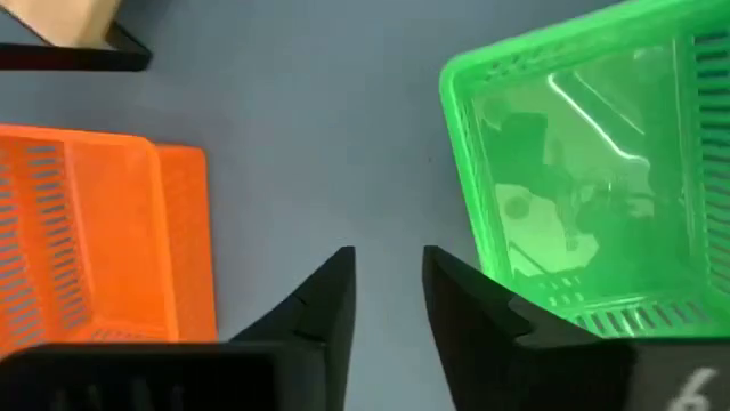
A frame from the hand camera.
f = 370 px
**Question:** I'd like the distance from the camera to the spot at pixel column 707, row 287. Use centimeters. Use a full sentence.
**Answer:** Relative to the camera, the spot at pixel column 707, row 287 sits at a depth of 17 centimeters.

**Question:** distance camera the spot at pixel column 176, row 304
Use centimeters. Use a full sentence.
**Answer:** The distance from the camera to the spot at pixel column 176, row 304 is 17 centimeters.

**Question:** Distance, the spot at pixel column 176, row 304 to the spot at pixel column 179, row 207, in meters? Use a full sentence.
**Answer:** distance from the spot at pixel column 176, row 304 to the spot at pixel column 179, row 207 is roughly 0.05 meters

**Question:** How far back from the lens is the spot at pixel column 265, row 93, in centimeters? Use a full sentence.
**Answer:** The spot at pixel column 265, row 93 is at a depth of 19 centimeters.

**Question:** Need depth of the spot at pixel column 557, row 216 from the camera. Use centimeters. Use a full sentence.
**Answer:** From where the picture was taken, the spot at pixel column 557, row 216 is about 18 centimeters away.

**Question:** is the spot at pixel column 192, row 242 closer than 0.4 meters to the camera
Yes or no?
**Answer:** Yes.

